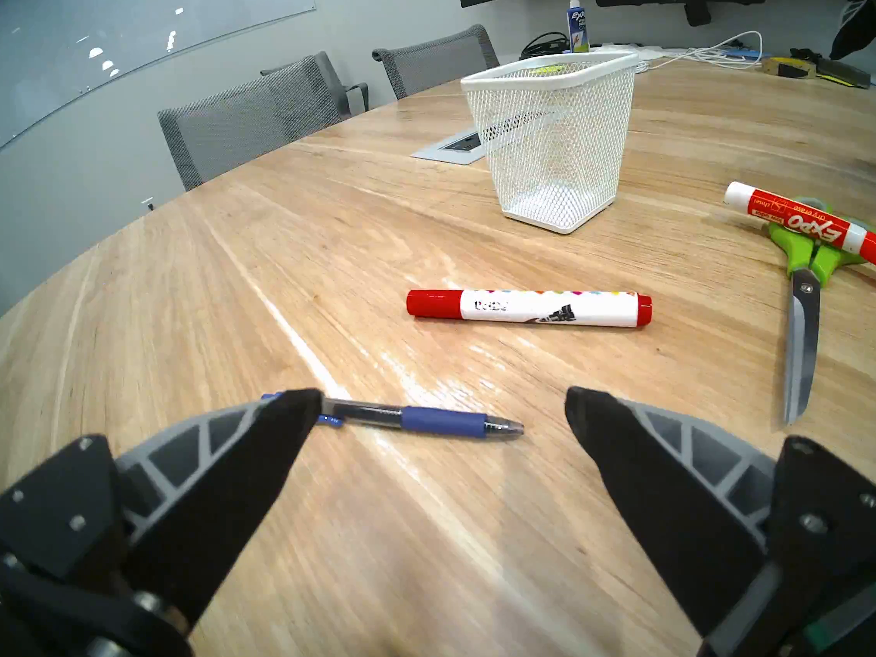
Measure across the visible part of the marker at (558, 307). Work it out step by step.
True span ≈ 13.5 cm
Opposite edges: (406, 305), (651, 309)
Apparent span = √((651 - 406)² + (309 - 305)²) = 245 px
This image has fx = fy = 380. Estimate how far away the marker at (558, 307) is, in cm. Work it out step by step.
Distance from the camera = focal length × true span / apparent span = 380 × 13.5 / 245 = 20.9 cm
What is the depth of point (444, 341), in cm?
21.6
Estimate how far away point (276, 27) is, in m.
2.058
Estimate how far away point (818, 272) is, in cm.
17.9
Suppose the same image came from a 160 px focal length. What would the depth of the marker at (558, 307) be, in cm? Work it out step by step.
Distance from the camera = focal length × true span / apparent span = 160 × 13.5 / 245 = 8.8 cm
